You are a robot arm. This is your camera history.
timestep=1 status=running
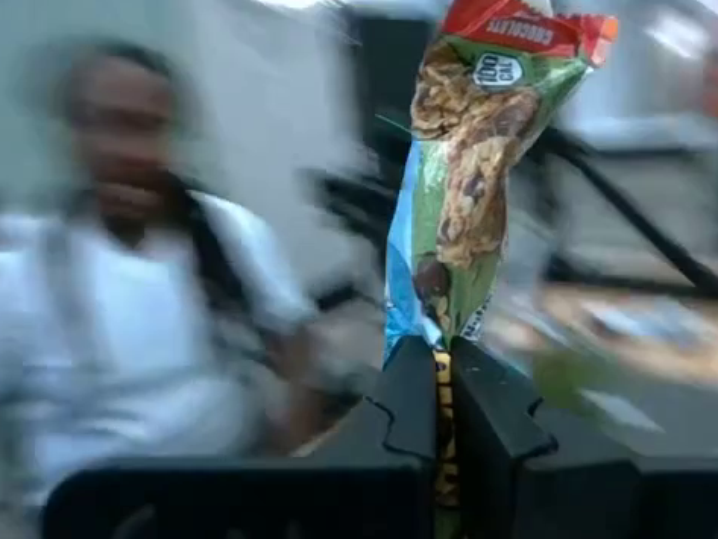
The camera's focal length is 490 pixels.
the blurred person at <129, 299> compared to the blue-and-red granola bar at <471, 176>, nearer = the blue-and-red granola bar
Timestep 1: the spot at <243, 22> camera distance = 72.7 inches
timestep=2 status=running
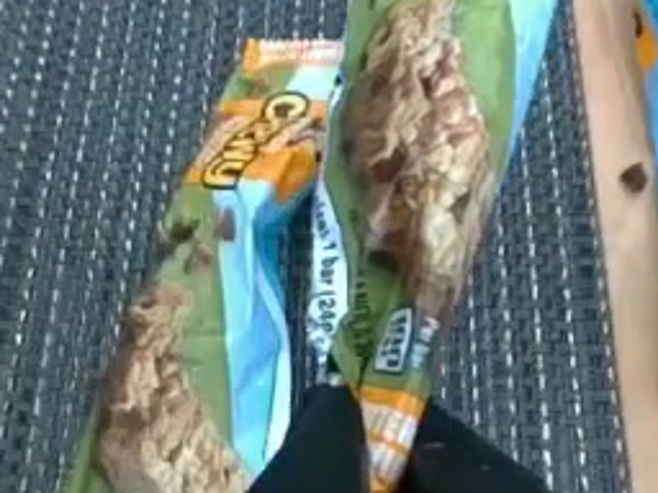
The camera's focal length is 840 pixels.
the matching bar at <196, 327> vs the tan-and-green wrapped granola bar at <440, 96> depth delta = 1.9 inches
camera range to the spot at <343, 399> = 3.9 inches
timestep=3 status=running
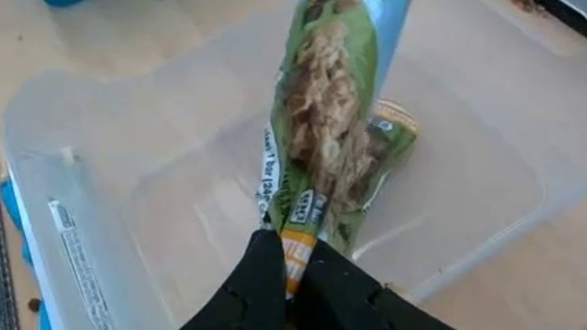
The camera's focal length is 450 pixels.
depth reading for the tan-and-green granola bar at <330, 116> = 3.8 inches
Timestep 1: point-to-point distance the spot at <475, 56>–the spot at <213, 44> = 78.3 inches
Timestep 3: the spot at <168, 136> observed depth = 9.3 inches
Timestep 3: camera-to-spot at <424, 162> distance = 8.5 inches
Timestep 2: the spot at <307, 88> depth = 7.5 inches
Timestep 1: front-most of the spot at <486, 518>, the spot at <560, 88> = the spot at <486, 518>
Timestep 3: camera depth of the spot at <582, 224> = 7.7 inches
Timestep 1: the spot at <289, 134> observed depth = 76.6 inches
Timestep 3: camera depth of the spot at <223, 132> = 9.2 inches
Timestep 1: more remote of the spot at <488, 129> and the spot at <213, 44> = the spot at <213, 44>
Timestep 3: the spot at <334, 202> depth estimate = 3.6 inches
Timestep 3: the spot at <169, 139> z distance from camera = 9.2 inches
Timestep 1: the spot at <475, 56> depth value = 4.2 inches
